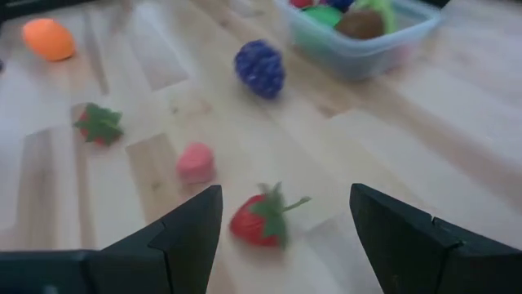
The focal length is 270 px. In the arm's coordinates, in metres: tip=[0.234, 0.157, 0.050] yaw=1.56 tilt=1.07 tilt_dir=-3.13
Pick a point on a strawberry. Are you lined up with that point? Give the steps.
Strawberry: pixel (260, 220)
Where the gripper would land if it went straight down: (283, 257)
Error right in the picture ≈ -0.014 m
Error up in the picture ≈ 0.013 m
Picture right, in the arm's axes = (cos(yaw), sin(yaw)) = (cos(1.56), sin(1.56)) = (0.011, 1.000)
Picture up, in the arm's axes = (-sin(yaw), cos(yaw)) = (-1.000, 0.011)
Move = error right × picture right + error up × picture up = -0.014 × (0.011, 1.000) + 0.013 × (-1.000, 0.011) = (-0.013, -0.014) m
Target = tip + move = (0.234, 0.157) + (-0.013, -0.014) = (0.221, 0.143) m
Length of the move = √((-0.013)² + (-0.014)²) = 0.019 m
Lined up (within 0.02 m)? 0.019 < 0.02, so yes
